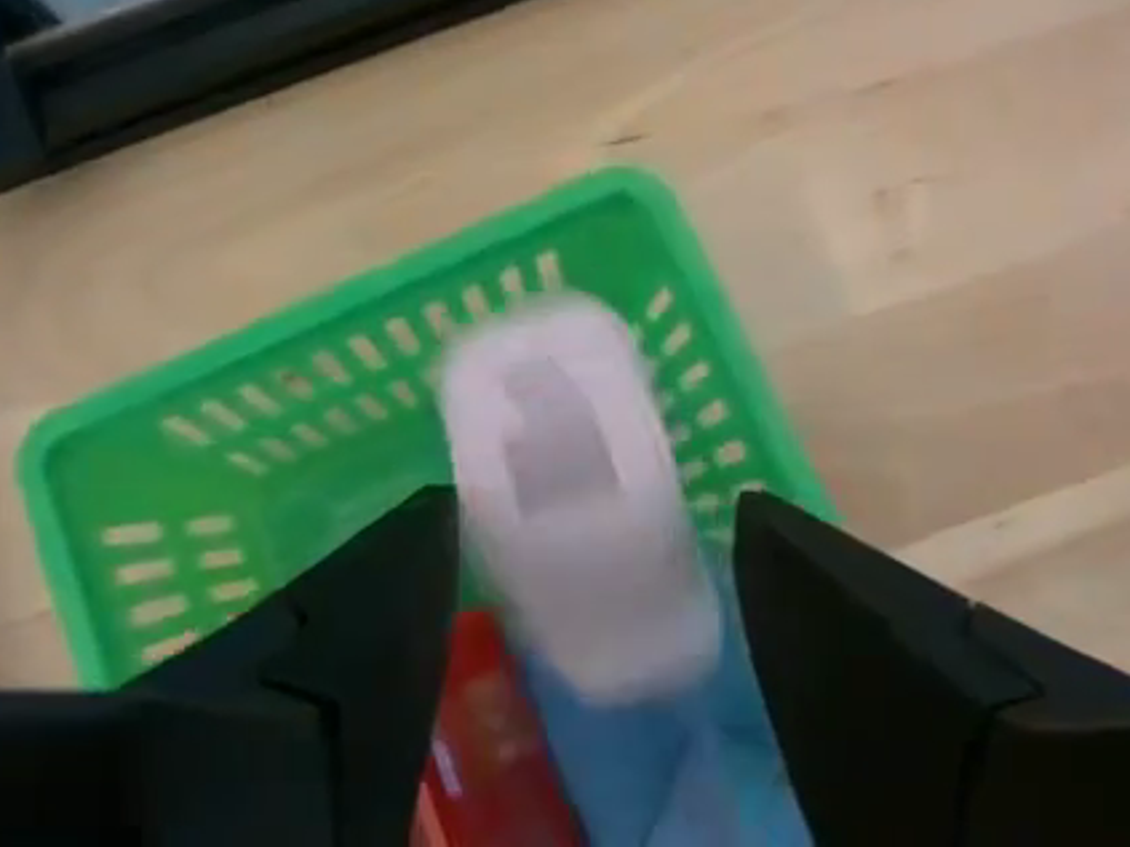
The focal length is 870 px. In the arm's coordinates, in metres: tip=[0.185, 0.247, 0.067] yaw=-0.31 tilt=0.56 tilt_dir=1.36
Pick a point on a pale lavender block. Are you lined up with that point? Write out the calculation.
Pale lavender block: at (567, 487)
Spot straight below the gripper: (588, 532)
Offset right in the image ≈ -0.003 m
Offset up in the image ≈ 0.007 m
Image right, in the arm's axes = (cos(yaw), sin(yaw)) = (cos(-0.31), sin(-0.31)) = (0.952, -0.305)
Image up, in the arm's axes = (-sin(yaw), cos(yaw)) = (0.305, 0.952)
Move = offset right × image right + offset up × image up = -0.003 × (0.952, -0.305) + 0.007 × (0.305, 0.952) = (-0.001, 0.008) m
New position = tip + move = (0.185, 0.247) + (-0.001, 0.008) = (0.184, 0.255) m
Length of the move = √((-0.001)² + 0.008²) = 0.008 m
Lined up (within 0.02 m)? 0.008 < 0.02, so yes
